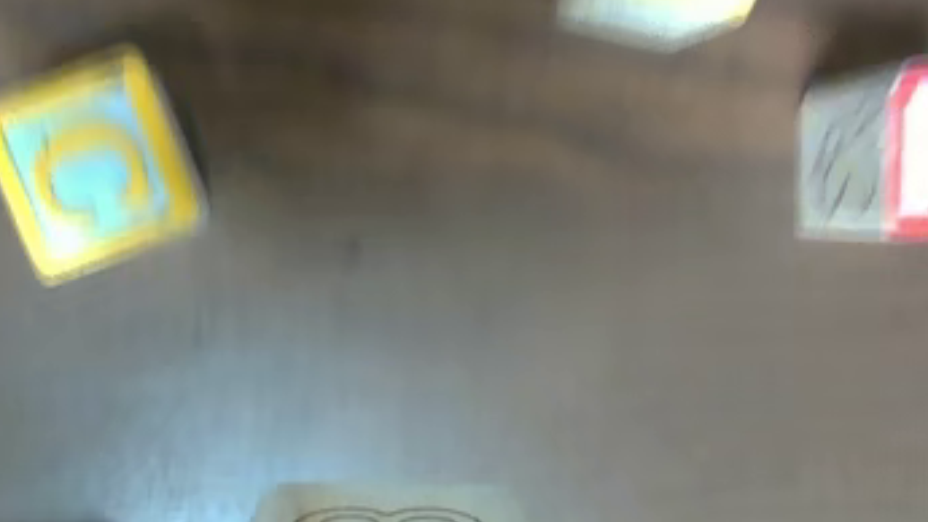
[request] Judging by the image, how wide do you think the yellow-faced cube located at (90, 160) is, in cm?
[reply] 3.1 cm
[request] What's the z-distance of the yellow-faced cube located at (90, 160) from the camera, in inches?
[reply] 5.8 in
